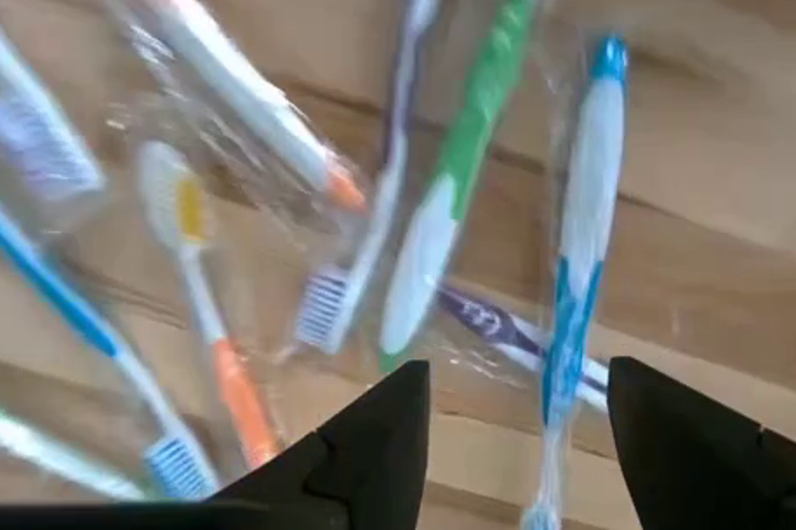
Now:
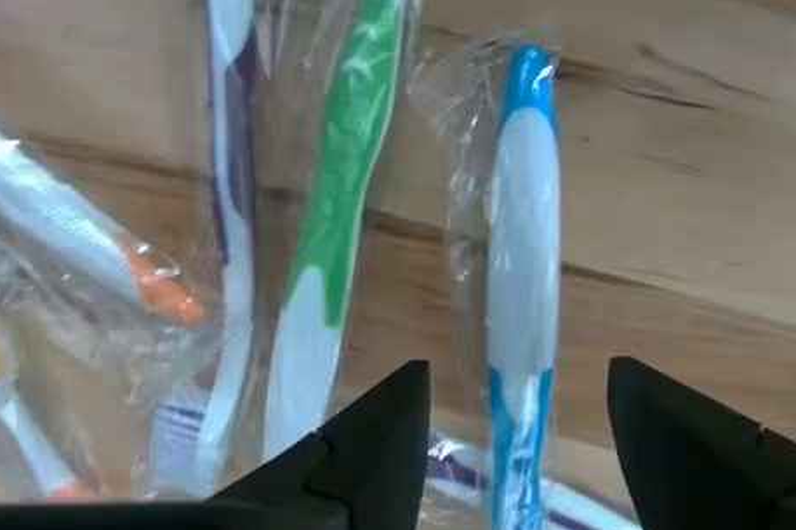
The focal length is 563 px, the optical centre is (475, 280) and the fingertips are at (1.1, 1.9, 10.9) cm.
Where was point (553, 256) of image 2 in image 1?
[614, 183]
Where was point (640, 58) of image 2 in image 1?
[684, 49]
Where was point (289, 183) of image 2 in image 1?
[440, 120]
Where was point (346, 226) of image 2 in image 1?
[473, 155]
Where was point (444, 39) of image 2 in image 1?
[558, 26]
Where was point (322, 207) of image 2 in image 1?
[458, 140]
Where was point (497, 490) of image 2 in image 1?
[551, 358]
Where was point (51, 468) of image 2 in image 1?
[215, 327]
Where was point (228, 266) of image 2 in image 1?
[387, 174]
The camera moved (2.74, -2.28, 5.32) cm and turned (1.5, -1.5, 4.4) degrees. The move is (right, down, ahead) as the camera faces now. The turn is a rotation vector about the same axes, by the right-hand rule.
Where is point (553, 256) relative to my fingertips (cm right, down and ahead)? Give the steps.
In image 1: (614, 183)
Lens distortion: small
With the camera's turn undone = (614, 183) rotated by (-1.5, 1.5, -4.4) degrees = (622, 187)
Parallax in x = 622 - 553 = 69 px
Pixels from centre = 622 - 475 = 147 px
Depth = (focal length * move right - pixels from centre * move ahead) / parallax = (563 * 2.74 - 147 * 5.32) / 69 = (1542.62 - 782.04) / 69 = 760.58 / 69 = 11.0 cm
Right of the camera = (x - centre x) * depth / focal length = (553 - 475) * 11.0 / 563 = 1.5 cm
Down from the camera = (y - centre y) * depth / focal length = (256 - 280) * 11.0 / 563 = -0.5 cm
From the fingertips = (right, down, depth) - fingertips = (1.5, -0.5, 11.0) - (1.1, 1.9, 10.9) = (0.4, -2.4, 0.1) cm
Between the fingers? no
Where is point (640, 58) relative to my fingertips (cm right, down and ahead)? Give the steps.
In image 1: (684, 49)
Lens distortion: small
With the camera's turn undone = (684, 49) rotated by (-1.5, 1.5, -4.4) degrees = (681, 48)
Parallax in x = 681 - 640 = 41 px
Pixels from centre = 681 - 475 = 206 px
Depth = (focal length * move right - pixels from centre * move ahead) / parallax = (563 * 2.74 - 206 * 5.32) / 41 = (1542.62 - 1095.92) / 41 = 446.7 / 41 = 10.9 cm
Right of the camera = (x - centre x) * depth / focal length = (640 - 475) * 10.9 / 563 = 3.2 cm
Down from the camera = (y - centre y) * depth / focal length = (58 - 280) * 10.9 / 563 = -4.3 cm
From the fingertips = (right, down, depth) - fingertips = (3.2, -4.3, 10.9) - (1.1, 1.9, 10.9) = (2.1, -6.2, 0.0) cm
Between the fingers? no
